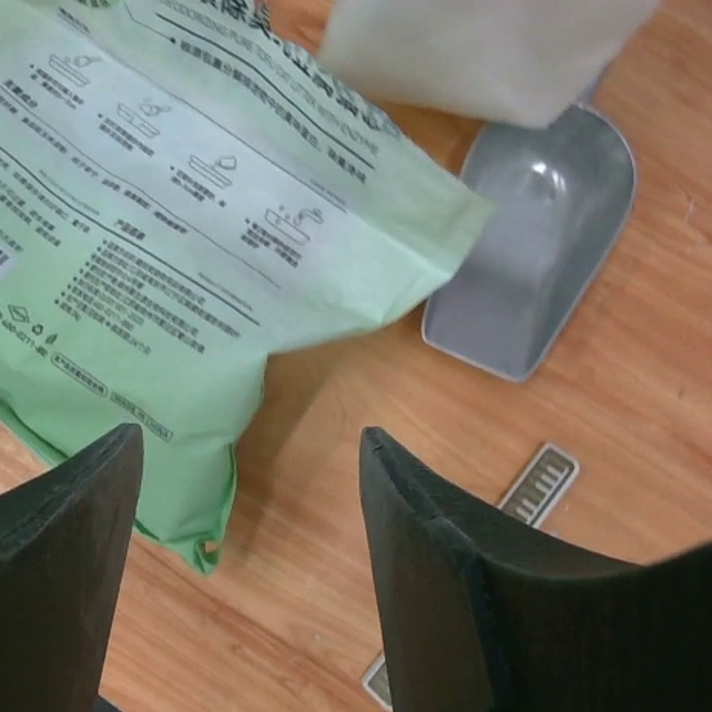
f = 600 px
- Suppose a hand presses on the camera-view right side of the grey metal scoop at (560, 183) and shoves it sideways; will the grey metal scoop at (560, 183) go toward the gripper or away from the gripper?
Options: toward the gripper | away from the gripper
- toward the gripper
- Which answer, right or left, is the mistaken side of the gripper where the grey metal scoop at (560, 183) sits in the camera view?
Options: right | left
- left
